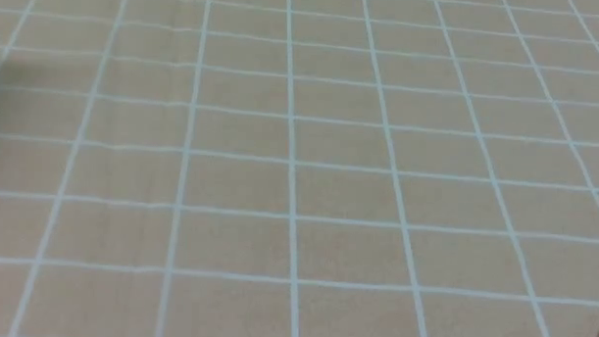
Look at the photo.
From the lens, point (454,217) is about 16 in away.
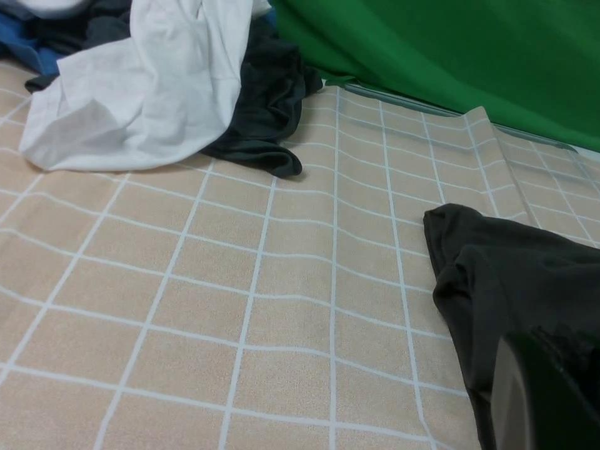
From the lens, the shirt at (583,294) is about 14 in away.
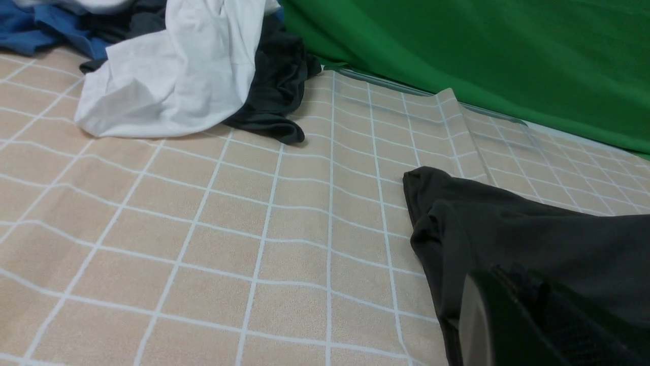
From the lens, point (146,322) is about 10 in away.
